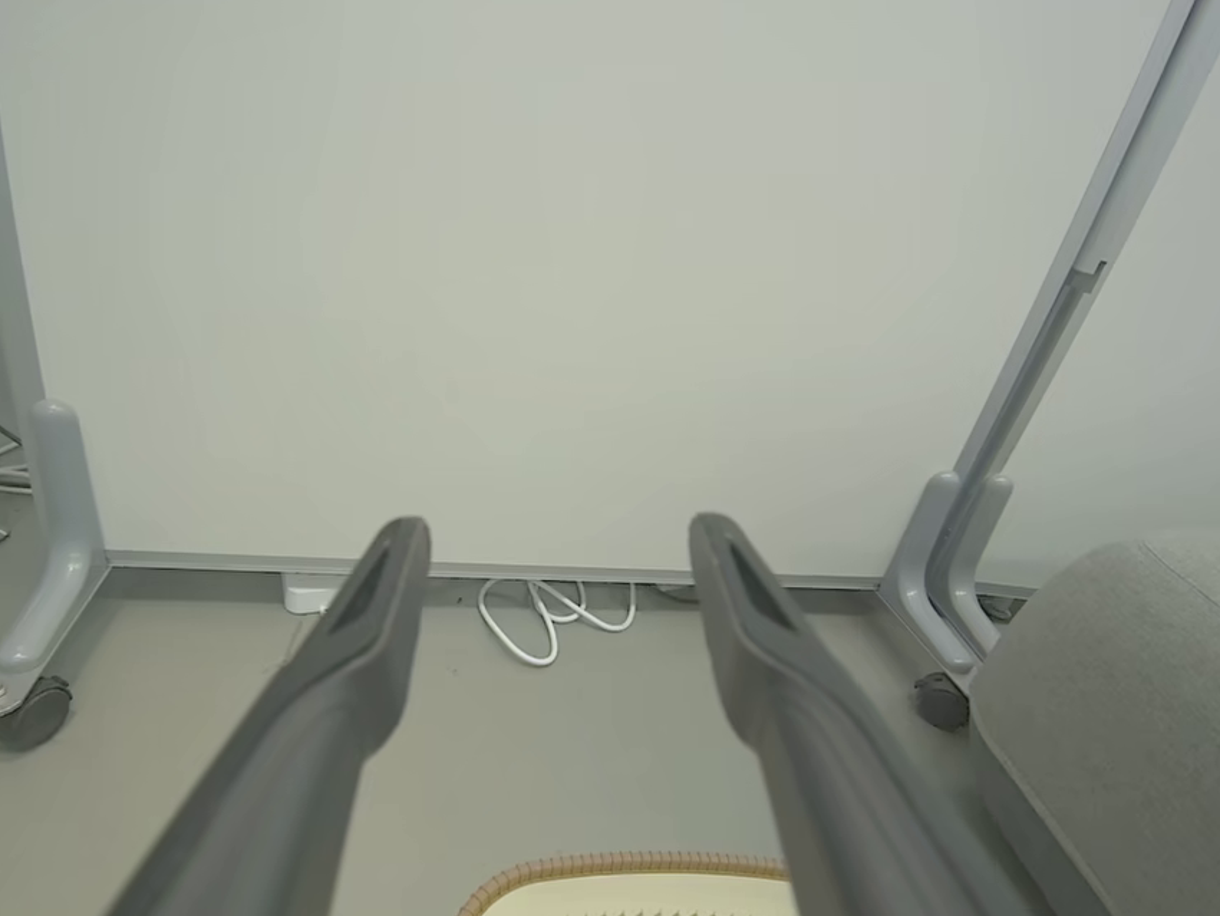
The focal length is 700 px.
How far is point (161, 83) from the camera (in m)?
0.52
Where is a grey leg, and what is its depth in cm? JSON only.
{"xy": [75, 569], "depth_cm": 67.7}
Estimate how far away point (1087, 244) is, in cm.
71.3
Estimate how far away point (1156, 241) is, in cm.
71.5
